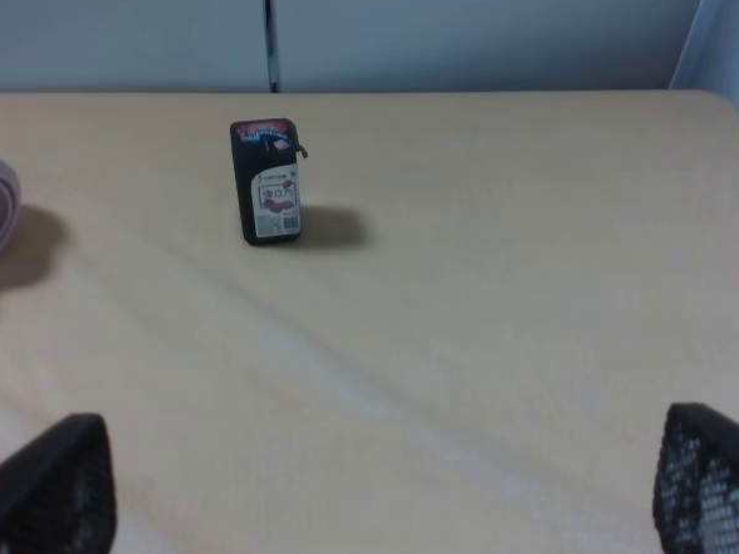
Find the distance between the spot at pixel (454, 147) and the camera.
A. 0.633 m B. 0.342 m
A
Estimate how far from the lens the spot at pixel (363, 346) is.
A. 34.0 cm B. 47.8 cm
B
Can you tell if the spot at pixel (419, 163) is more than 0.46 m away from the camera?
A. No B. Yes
B
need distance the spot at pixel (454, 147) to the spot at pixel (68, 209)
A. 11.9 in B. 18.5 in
A
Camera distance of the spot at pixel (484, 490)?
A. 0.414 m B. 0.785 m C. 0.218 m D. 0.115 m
A
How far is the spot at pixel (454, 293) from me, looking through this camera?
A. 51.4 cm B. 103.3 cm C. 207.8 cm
A
